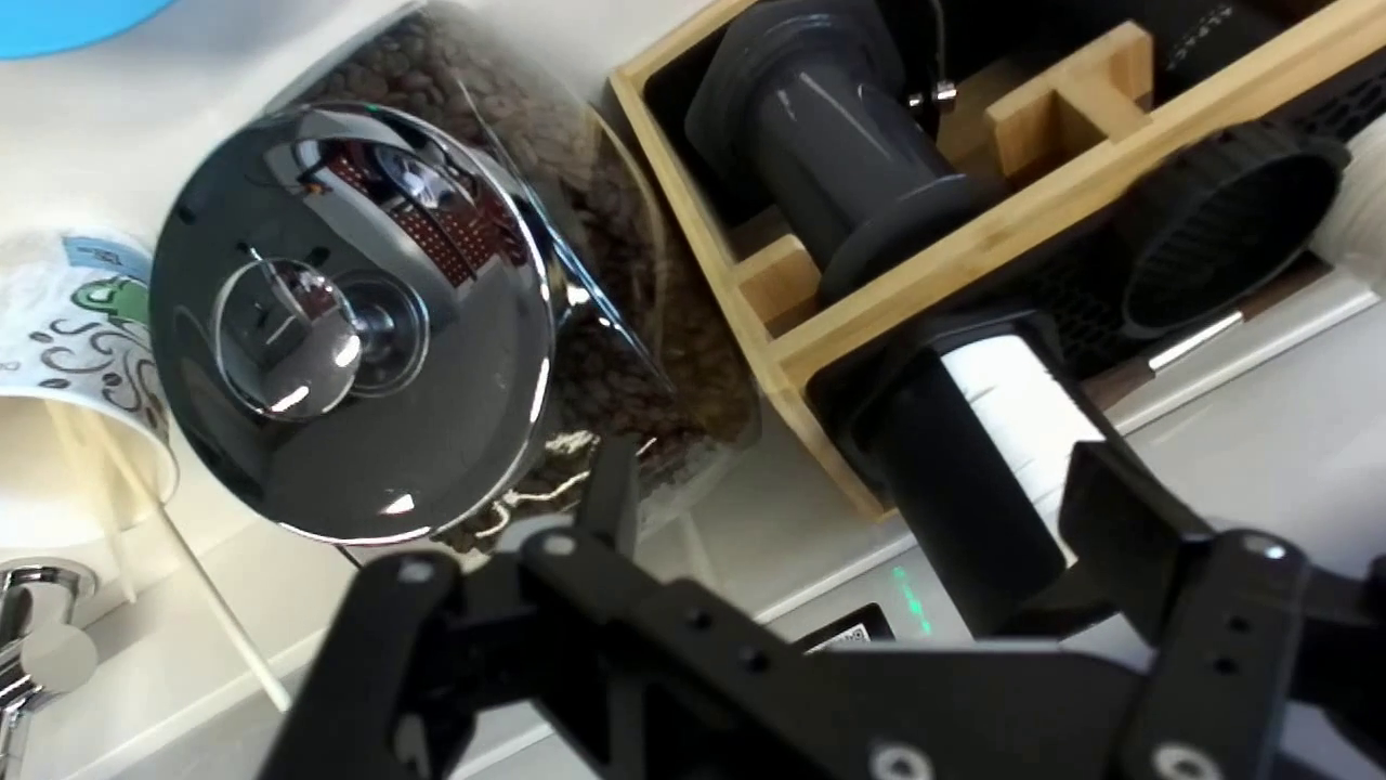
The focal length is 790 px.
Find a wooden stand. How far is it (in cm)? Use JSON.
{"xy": [1075, 137], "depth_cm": 24.4}
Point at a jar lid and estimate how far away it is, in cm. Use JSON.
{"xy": [353, 312], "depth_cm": 23.1}
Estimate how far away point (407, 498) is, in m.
0.23
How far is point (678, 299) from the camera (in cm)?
29.2
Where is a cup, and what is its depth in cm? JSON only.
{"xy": [74, 272], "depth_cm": 31.8}
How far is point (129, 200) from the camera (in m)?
0.34
